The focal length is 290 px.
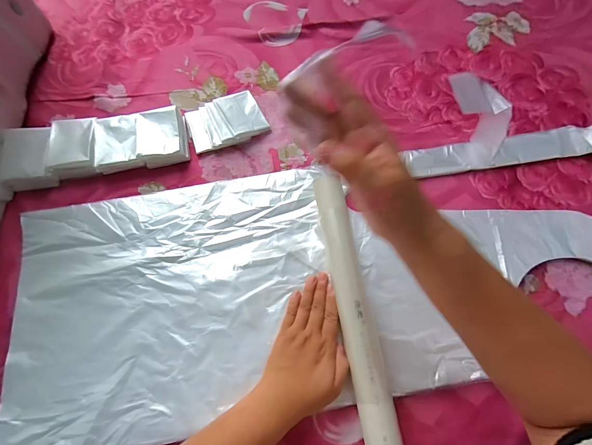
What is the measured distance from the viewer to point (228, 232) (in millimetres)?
408

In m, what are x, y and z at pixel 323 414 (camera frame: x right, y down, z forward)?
(0.032, 0.221, 0.336)

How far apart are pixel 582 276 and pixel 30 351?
27.96 inches

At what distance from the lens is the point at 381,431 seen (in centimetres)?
29.7

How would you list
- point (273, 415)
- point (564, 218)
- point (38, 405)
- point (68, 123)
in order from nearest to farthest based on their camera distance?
point (273, 415)
point (38, 405)
point (564, 218)
point (68, 123)

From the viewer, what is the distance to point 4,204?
42.6cm

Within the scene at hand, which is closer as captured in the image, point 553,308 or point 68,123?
point 553,308

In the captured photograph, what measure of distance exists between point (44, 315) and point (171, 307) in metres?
0.163

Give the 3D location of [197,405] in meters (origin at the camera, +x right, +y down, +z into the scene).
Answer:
(-0.113, 0.210, 0.335)

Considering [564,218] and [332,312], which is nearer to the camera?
[332,312]

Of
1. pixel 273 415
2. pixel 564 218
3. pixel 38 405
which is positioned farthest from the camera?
pixel 564 218

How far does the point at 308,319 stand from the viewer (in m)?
0.352

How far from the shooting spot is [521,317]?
8.70 inches

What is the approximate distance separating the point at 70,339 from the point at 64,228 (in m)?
0.150

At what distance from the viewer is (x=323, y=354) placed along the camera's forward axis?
1.082 ft

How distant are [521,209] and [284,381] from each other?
1.299 ft

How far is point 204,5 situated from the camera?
0.565 meters

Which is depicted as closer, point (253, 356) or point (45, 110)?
point (253, 356)

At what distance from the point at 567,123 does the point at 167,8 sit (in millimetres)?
731

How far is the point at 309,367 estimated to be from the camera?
1.050ft

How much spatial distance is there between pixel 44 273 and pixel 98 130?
0.709 ft

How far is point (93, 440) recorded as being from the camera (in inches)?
12.85

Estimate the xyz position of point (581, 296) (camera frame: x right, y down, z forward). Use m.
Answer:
(0.363, 0.093, 0.372)
